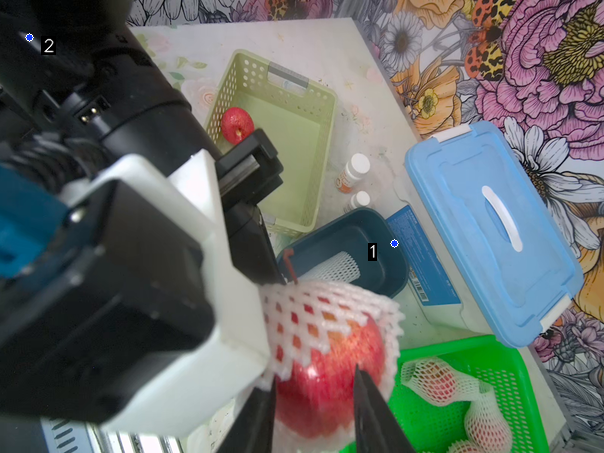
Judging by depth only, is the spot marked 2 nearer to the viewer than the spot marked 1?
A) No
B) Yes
B
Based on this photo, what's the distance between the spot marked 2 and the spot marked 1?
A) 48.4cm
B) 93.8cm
A
